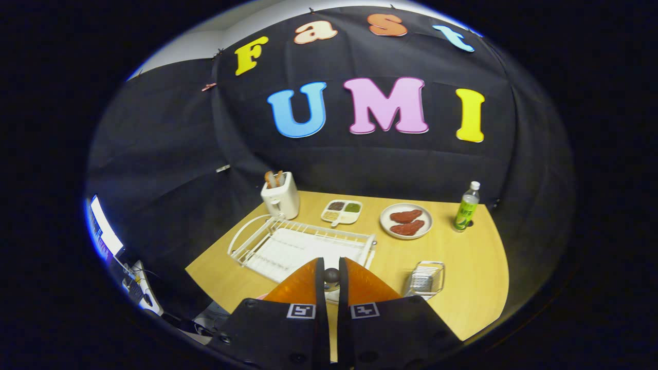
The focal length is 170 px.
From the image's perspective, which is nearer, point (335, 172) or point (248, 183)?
point (335, 172)

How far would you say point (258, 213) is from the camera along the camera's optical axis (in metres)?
0.747

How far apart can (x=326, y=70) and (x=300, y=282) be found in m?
0.834

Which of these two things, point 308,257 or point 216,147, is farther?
point 216,147

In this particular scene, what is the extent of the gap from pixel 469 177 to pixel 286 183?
87.0cm

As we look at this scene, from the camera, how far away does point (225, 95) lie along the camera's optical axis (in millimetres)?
732

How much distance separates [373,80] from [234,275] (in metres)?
0.987

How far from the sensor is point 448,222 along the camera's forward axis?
0.538m

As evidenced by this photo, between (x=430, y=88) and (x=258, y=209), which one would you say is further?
(x=258, y=209)

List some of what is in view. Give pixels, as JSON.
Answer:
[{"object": "dark-handled spoon", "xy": [331, 276]}]

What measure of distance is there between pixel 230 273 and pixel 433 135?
39.25 inches

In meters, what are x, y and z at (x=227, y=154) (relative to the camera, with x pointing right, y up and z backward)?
(-0.675, 0.273, -0.898)

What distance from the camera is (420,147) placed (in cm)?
65.5

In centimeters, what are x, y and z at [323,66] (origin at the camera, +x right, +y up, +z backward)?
(-4.9, 65.1, -55.1)

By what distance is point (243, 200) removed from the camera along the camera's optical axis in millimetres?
1023

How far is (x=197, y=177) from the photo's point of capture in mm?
749

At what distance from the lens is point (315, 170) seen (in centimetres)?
86.9

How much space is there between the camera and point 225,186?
93.0cm
